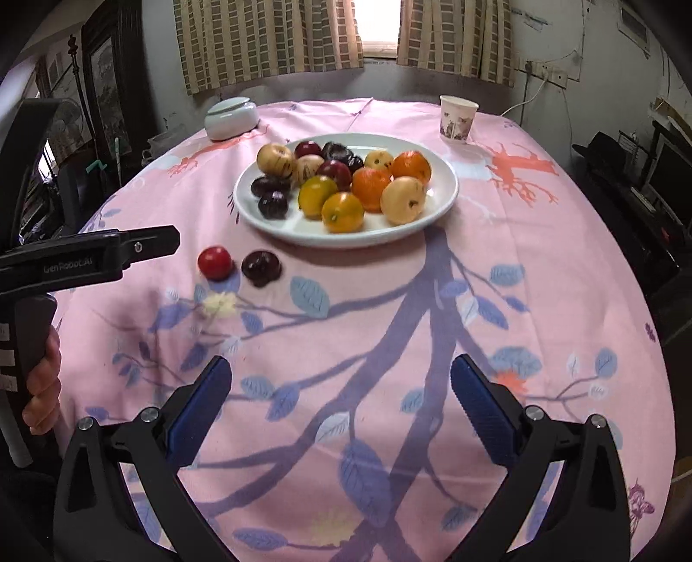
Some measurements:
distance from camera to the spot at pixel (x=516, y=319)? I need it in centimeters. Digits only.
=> 17.7
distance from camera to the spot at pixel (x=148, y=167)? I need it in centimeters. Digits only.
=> 45.6
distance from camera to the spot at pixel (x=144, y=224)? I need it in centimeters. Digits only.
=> 30.8
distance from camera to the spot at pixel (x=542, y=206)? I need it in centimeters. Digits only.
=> 26.2
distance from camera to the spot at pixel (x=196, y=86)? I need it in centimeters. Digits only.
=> 94.3
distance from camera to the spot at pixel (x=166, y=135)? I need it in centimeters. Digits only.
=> 86.1
